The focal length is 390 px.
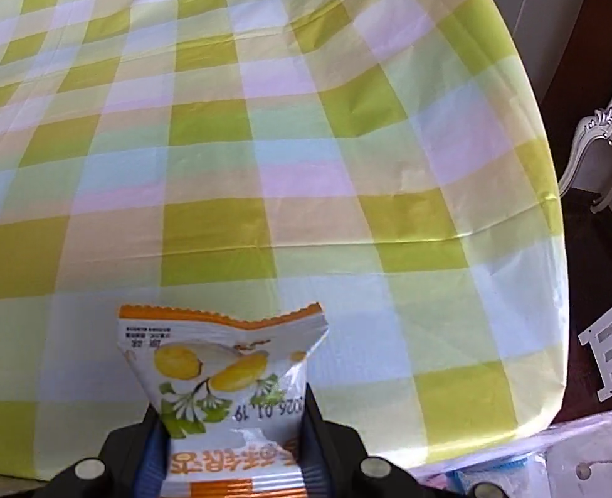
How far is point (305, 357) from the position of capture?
0.098 m

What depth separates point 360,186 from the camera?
23.7cm

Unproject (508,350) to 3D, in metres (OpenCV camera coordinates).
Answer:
(0.111, 0.049, 0.183)

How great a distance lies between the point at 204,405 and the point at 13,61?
46.7cm

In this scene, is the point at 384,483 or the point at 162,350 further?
the point at 162,350

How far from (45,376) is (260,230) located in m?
0.130

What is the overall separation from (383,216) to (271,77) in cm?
16.0

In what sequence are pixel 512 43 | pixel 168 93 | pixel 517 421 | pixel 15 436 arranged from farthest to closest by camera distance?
1. pixel 168 93
2. pixel 512 43
3. pixel 517 421
4. pixel 15 436

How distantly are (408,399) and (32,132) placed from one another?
1.040 feet

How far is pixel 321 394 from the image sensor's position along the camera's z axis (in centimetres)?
15.4

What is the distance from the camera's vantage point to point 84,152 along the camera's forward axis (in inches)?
9.00

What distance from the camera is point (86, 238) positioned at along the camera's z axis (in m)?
0.185

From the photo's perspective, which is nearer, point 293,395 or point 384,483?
point 384,483

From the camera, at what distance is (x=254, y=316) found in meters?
0.172

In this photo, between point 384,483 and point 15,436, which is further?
point 15,436

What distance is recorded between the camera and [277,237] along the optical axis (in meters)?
0.203

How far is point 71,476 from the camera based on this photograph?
0.060 meters

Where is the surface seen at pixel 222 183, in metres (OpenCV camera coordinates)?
(-0.048, -0.039, 0.222)

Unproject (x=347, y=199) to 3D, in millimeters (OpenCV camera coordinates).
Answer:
(25, -30, 229)

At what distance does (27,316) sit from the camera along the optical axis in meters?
0.151

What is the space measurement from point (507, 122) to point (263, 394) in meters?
0.210

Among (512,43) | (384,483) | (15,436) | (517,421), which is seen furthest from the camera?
(512,43)

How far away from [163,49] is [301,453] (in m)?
0.365
